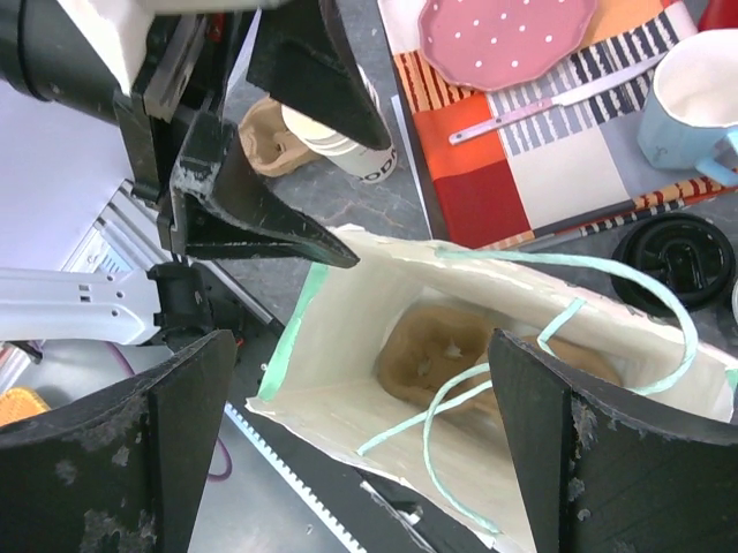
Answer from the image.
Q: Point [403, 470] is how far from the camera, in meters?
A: ~0.236 m.
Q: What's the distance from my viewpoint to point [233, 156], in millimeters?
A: ~125 mm.
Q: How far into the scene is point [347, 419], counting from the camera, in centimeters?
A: ~29.3 cm.
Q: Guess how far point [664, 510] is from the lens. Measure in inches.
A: ~2.5 in.
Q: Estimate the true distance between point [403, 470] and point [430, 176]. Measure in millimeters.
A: ~369 mm.
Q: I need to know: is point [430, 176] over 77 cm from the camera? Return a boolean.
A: False
